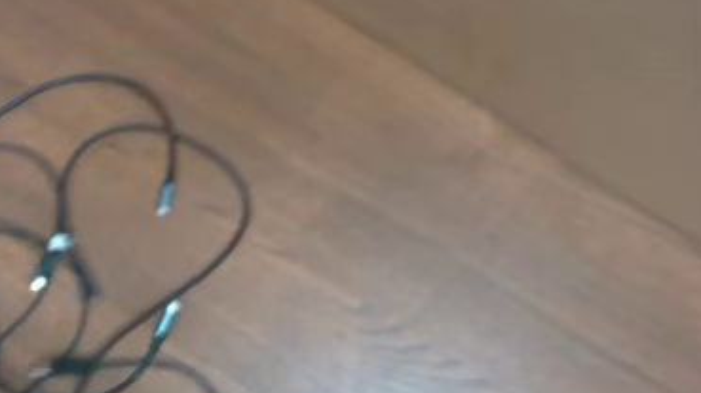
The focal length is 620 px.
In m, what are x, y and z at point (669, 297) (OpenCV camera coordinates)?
(0.323, 0.103, 0.635)

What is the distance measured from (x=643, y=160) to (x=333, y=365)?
0.363 m

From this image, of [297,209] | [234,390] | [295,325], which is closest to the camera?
[234,390]

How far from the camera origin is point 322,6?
2.205 feet

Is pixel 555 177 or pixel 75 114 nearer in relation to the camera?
pixel 75 114

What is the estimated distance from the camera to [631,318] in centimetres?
61.4

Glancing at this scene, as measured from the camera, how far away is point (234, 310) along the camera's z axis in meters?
0.523

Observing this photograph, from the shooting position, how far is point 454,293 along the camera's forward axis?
0.579 m

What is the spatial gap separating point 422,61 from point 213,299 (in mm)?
332

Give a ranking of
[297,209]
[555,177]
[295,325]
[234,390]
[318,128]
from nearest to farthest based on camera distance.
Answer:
1. [234,390]
2. [295,325]
3. [297,209]
4. [318,128]
5. [555,177]

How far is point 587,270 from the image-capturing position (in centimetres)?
62.4

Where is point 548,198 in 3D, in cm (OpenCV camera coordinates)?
(20.2, 0.3, 64.6)

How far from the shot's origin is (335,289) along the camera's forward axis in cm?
55.2

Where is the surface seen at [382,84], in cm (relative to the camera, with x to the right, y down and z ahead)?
(3.3, -11.5, 65.3)

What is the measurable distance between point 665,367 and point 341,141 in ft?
1.264

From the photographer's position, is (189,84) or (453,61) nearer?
(189,84)

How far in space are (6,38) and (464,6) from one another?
0.428 m

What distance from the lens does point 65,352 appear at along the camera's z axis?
47.6cm

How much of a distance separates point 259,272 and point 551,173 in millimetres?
327

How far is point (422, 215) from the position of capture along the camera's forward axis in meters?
0.603

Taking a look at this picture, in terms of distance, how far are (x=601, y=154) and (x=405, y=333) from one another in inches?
10.86

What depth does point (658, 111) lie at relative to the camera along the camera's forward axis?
0.567 metres

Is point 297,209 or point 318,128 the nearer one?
point 297,209
